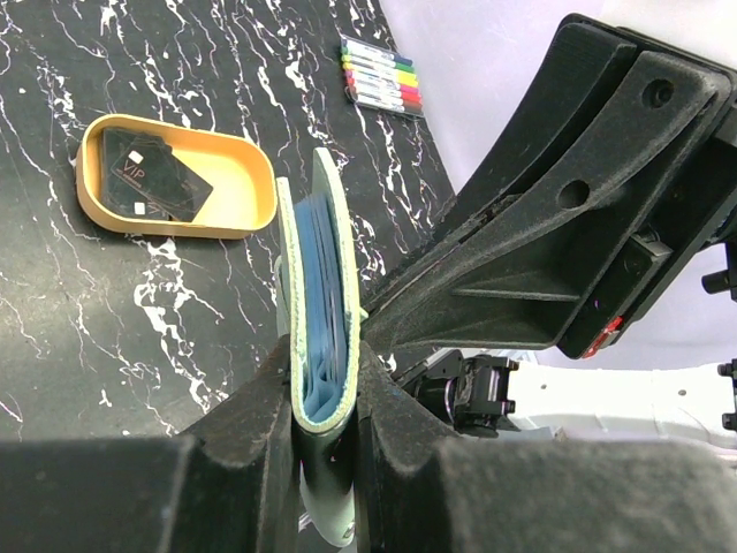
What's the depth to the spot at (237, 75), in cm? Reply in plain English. The camera sees the spot at (237, 75) at a depth of 58.3 centimeters.
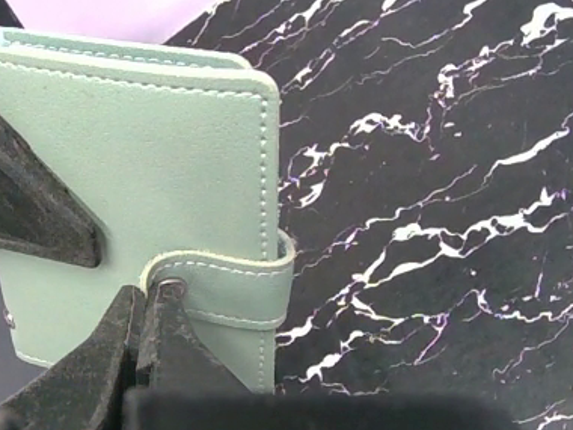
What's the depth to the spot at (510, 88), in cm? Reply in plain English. The camera sees the spot at (510, 88) at a depth of 52.4 centimeters.
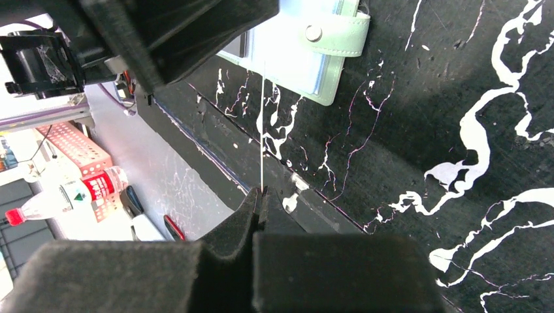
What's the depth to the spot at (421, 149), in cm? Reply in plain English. The camera sees the spot at (421, 149) at a depth of 17.0 centimeters.
